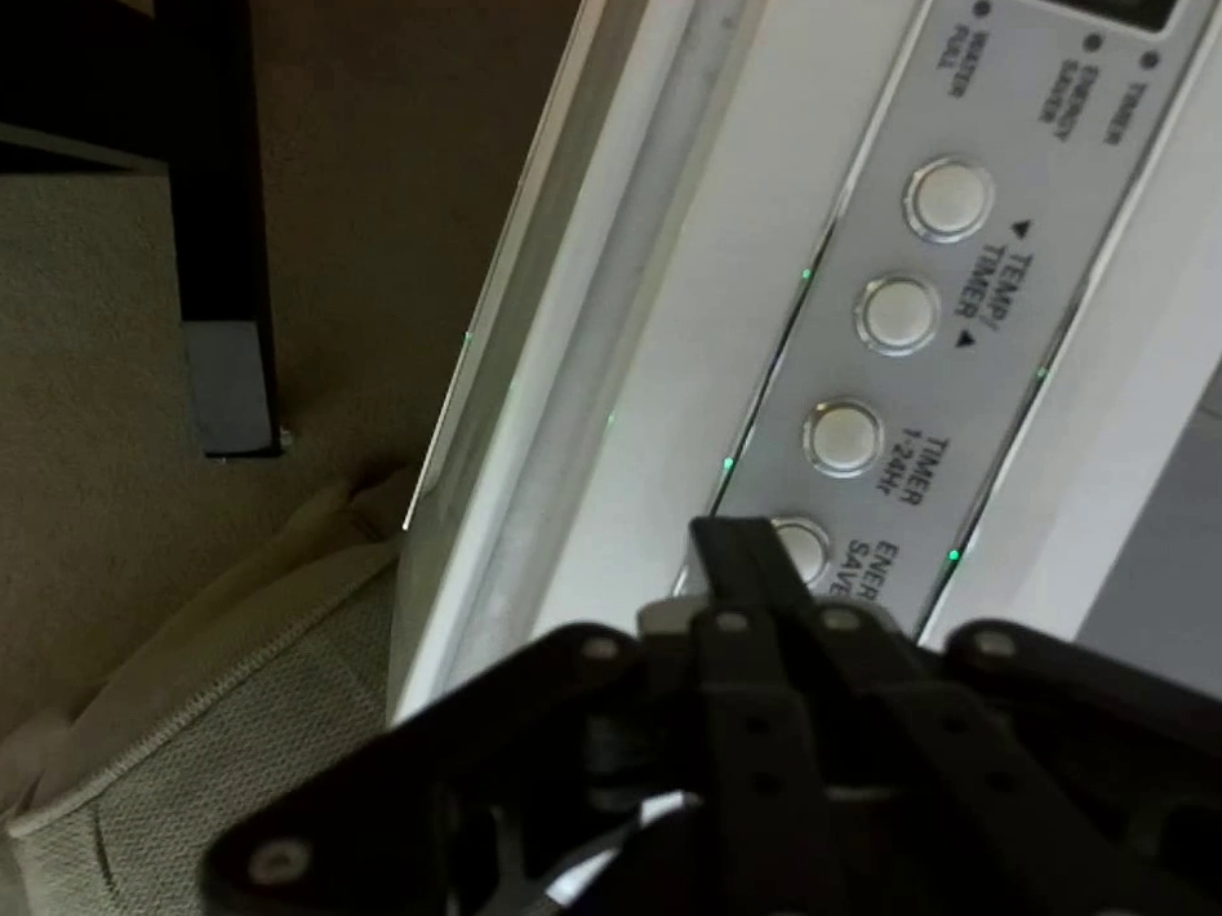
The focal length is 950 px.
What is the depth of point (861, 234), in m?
0.181
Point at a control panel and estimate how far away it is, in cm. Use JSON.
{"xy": [918, 386], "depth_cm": 18.2}
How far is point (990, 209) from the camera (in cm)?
17.4
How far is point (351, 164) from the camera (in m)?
0.991
